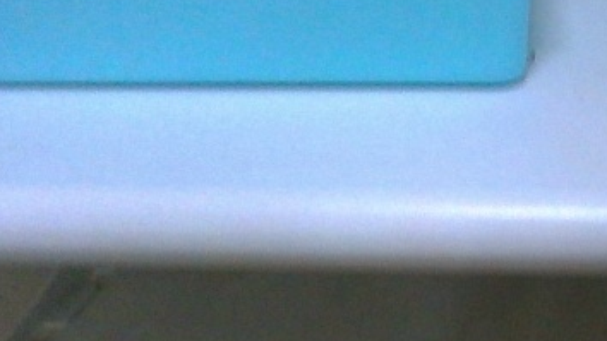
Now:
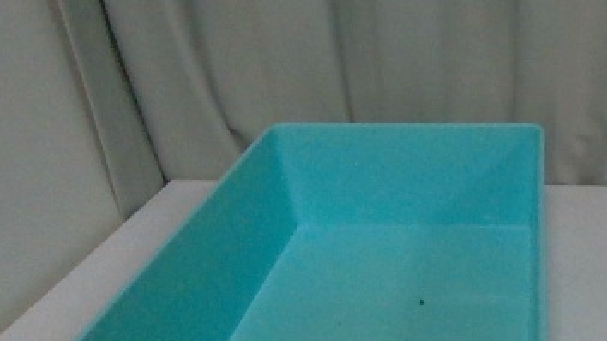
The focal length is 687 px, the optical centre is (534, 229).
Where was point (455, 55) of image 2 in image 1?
hidden
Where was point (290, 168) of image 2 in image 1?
hidden
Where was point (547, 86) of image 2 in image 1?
hidden
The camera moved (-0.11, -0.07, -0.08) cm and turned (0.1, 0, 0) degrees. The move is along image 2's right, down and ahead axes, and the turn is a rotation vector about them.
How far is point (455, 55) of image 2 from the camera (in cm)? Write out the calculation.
Same point in image 1: hidden, so can't triangulate
Depth by eye ≈ 60.8 cm
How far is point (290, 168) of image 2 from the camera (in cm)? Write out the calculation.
Same point in image 1: hidden, so can't triangulate
Depth by eye ≈ 60.1 cm
